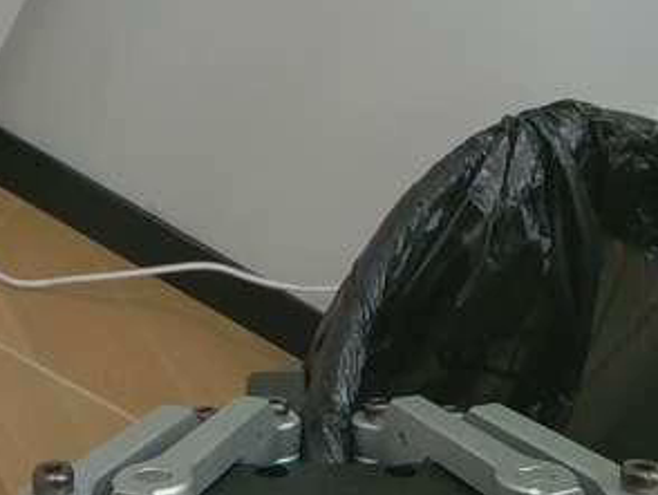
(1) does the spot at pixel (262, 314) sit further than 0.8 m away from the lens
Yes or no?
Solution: yes
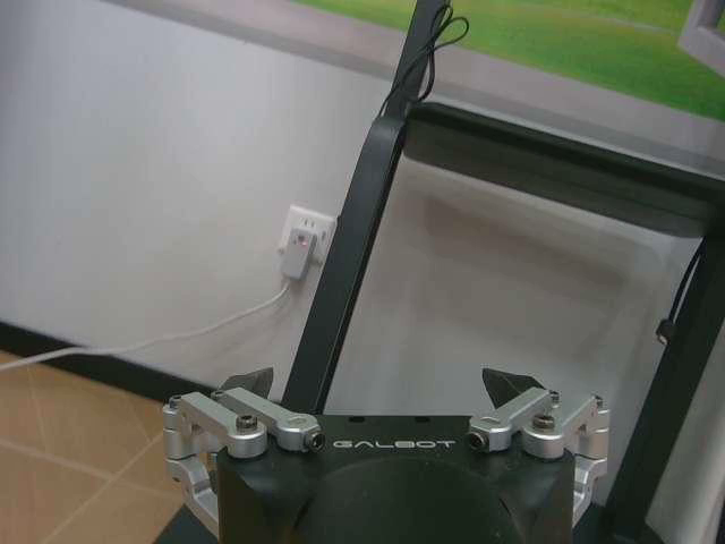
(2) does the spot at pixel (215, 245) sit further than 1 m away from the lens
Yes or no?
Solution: no
